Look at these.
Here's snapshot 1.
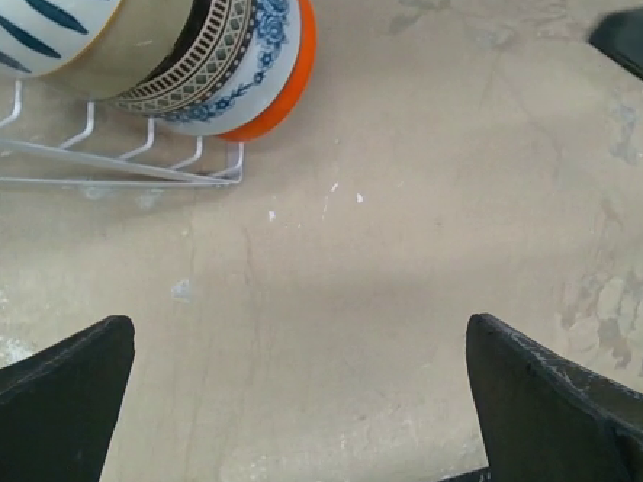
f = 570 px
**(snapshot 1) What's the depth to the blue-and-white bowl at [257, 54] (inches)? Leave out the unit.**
11.8

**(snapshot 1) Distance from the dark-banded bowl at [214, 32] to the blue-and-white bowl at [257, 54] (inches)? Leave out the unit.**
1.4

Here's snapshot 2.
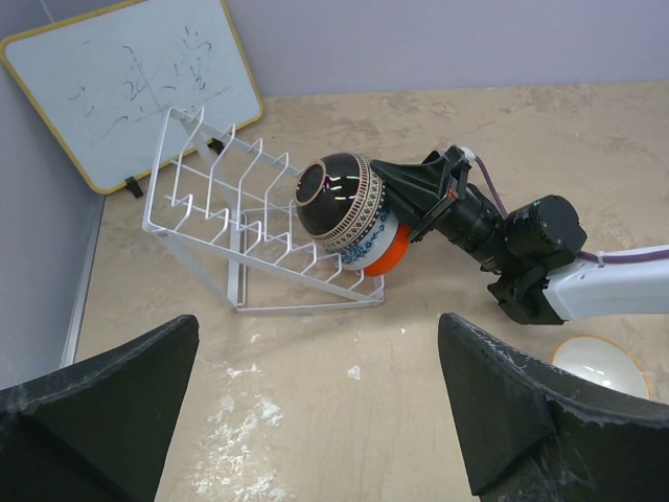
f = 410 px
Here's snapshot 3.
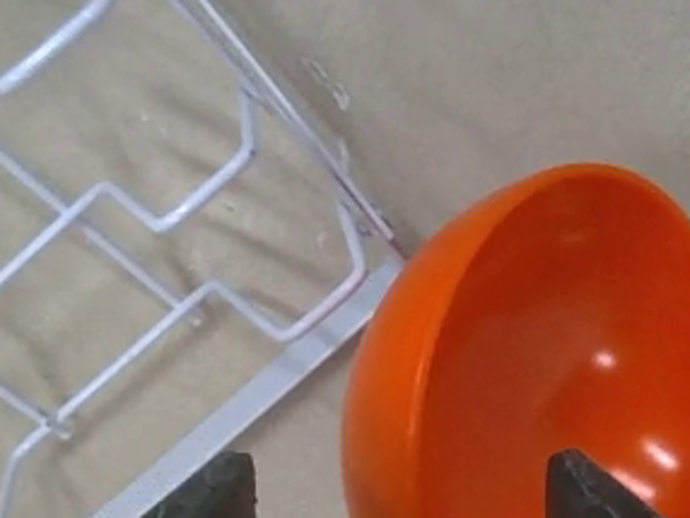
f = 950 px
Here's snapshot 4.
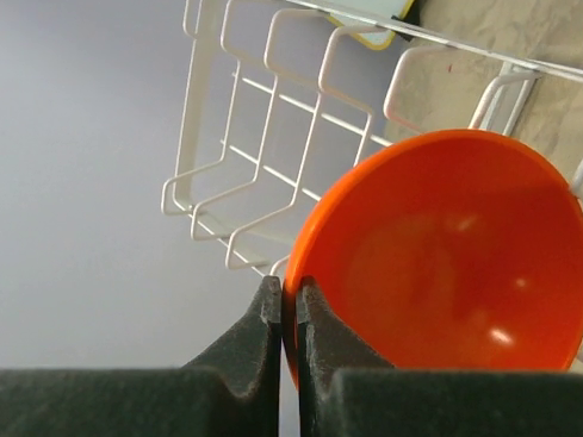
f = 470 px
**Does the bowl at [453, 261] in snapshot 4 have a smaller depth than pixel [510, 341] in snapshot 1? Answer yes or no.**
no

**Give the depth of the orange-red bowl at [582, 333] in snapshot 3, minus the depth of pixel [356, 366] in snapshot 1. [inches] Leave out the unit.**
-8.9

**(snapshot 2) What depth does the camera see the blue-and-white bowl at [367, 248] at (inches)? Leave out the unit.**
18.2

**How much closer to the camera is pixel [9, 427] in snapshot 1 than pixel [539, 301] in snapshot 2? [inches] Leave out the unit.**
14.0

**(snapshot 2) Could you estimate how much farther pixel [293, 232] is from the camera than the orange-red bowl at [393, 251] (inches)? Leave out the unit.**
4.6

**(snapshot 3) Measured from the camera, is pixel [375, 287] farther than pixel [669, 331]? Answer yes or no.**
yes

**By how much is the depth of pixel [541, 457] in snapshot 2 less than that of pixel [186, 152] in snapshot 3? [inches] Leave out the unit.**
7.3

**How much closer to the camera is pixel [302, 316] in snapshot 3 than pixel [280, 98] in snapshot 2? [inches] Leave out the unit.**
19.8

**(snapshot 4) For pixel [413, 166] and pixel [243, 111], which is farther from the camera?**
pixel [243, 111]

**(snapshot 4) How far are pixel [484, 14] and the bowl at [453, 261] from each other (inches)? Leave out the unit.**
10.9

